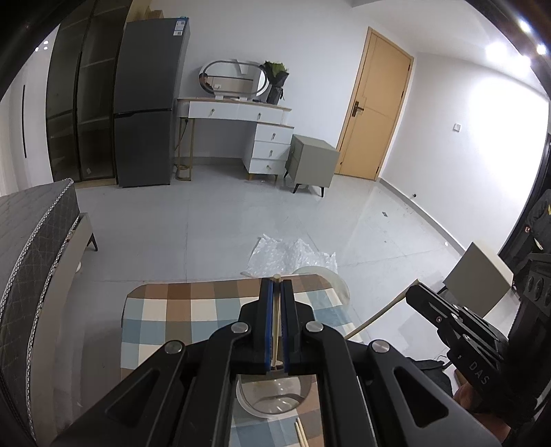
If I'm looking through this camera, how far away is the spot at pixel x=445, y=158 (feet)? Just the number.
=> 6.1
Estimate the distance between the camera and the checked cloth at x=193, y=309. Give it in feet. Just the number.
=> 1.5
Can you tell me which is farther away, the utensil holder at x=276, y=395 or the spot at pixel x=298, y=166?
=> spot at pixel x=298, y=166
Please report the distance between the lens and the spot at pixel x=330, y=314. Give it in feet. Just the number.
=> 1.7
